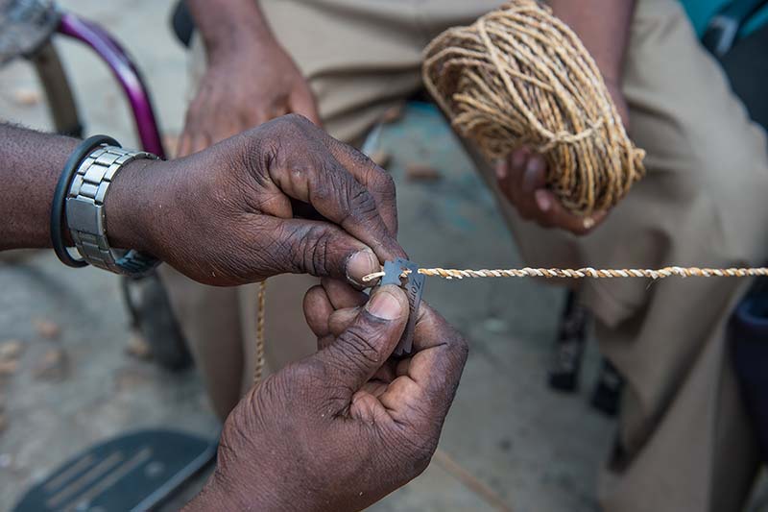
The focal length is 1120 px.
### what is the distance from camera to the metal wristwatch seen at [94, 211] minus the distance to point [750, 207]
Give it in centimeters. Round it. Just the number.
-14

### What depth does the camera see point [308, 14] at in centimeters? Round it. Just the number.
83

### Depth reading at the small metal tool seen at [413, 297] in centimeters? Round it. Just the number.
55

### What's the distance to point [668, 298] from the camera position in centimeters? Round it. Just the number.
73

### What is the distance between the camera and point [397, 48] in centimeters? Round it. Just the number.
85

